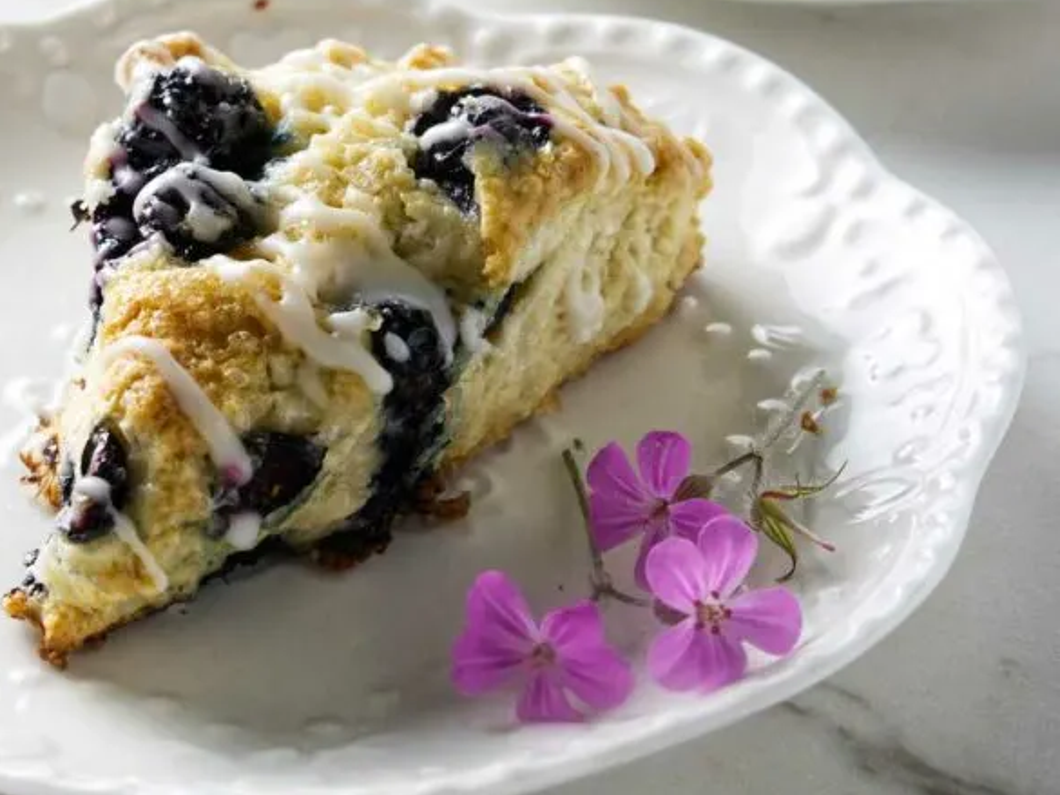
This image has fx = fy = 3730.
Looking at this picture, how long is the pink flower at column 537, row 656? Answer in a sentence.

I'd say 0.020 m.

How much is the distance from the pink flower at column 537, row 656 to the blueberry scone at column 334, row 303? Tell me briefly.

Close to 0.050 m.

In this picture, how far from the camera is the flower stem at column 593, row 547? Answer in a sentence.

Its depth is about 0.446 m.

